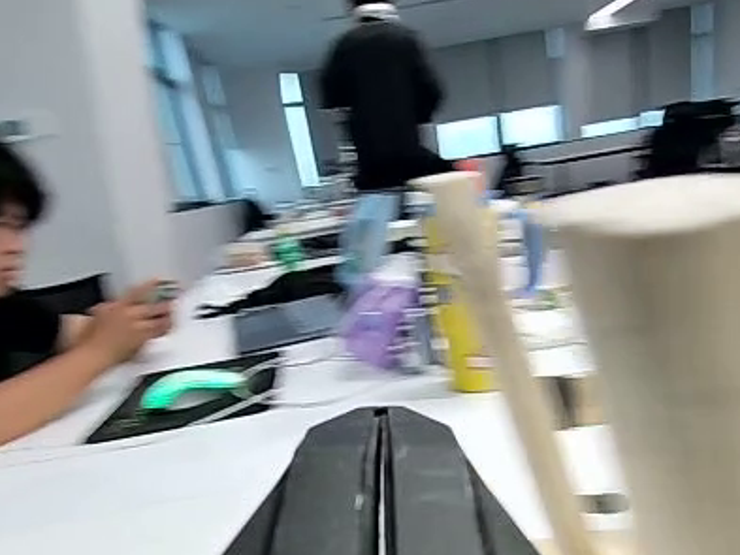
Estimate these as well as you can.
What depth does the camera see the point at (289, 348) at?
~0.943 m
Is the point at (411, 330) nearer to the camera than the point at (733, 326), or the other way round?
The point at (733, 326)
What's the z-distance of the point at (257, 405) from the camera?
~0.691 m
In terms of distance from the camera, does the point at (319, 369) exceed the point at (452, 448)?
Yes
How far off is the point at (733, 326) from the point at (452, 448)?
~0.039 m
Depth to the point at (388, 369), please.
~0.749 m
